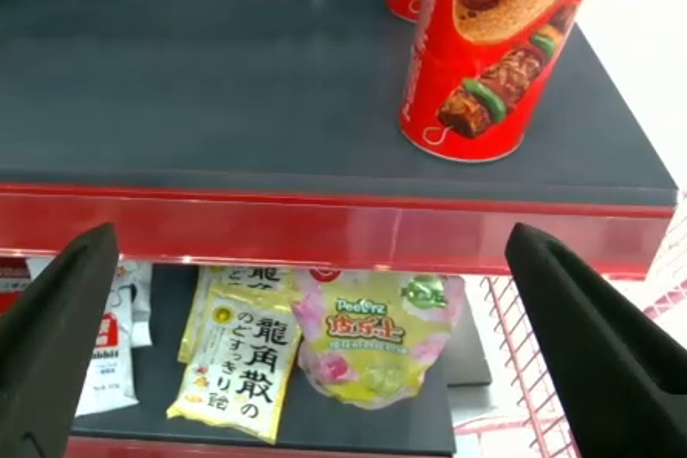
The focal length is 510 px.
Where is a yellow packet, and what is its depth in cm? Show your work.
Location: (235, 376)
Endpoints: (221, 425), (253, 300)
Size in pixels = sqrt((253 - 221)**2 + (425 - 300)**2) = 129 px
Physical size ~ 16.3 cm
Distance from the camera = focal length * physical size / size in pixels = 510 * 16.3 / 129 = 64.4 cm
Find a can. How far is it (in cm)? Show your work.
Location: (494, 25)
Endpoints: (414, 44), (548, 76)
Size in pixels = sqrt((548 - 414)**2 + (76 - 44)**2) = 138 px
Physical size ~ 6.0 cm
Distance from the camera = focal length * physical size / size in pixels = 510 * 6.0 / 138 = 22.2 cm
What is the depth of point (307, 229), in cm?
25.4
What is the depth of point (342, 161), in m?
0.256
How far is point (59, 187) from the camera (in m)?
0.257
